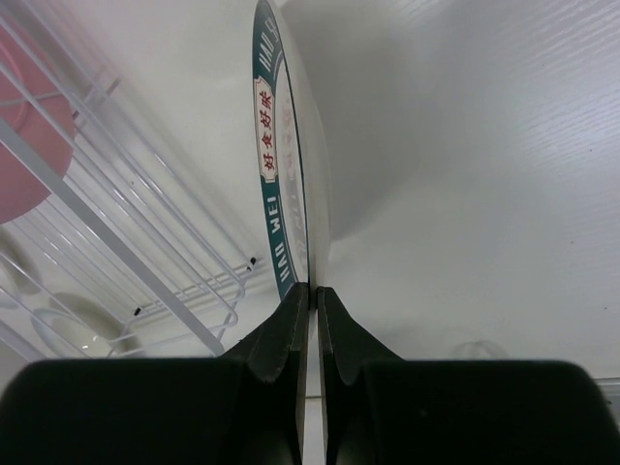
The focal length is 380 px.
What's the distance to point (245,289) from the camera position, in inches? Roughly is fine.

Point (245,289) sits about 16 inches away.

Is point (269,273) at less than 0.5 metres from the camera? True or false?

True.

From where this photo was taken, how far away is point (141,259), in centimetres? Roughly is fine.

44 centimetres.

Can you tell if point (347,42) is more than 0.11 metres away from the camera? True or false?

True.

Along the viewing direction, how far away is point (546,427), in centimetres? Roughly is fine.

3 centimetres, roughly.

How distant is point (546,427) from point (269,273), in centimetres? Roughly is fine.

That's roughly 35 centimetres.

